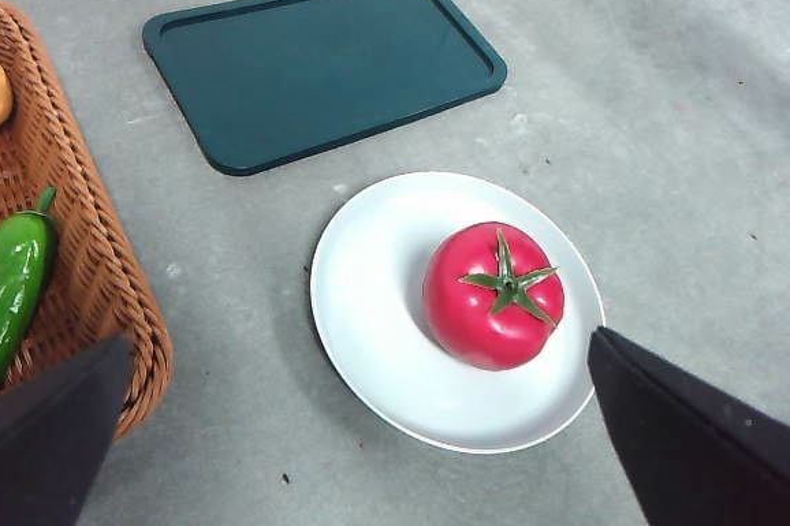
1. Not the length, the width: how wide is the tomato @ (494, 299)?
Looks like 76 mm.
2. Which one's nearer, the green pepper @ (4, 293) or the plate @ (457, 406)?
the green pepper
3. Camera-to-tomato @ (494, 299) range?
About 332 mm from the camera.
